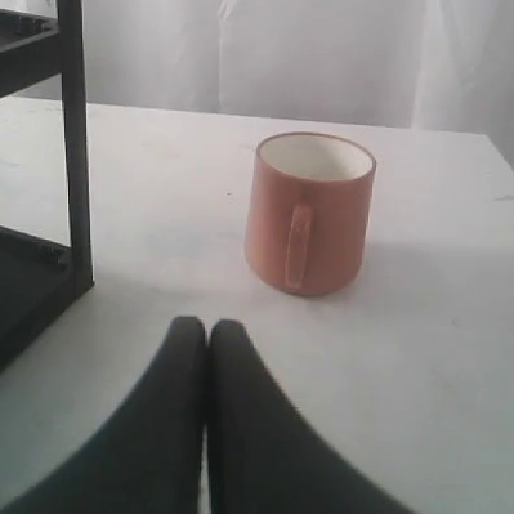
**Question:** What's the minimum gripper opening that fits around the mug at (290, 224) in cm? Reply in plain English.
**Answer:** To fit around the mug at (290, 224), the fingers should spread 8.0 centimetres.

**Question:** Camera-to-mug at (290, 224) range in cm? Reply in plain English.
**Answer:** The estimated depth of the mug at (290, 224) from the camera is 40.8 centimetres.

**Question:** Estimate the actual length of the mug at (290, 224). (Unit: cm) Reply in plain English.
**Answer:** In real life, the mug at (290, 224) is about 11.8 centimetres long.

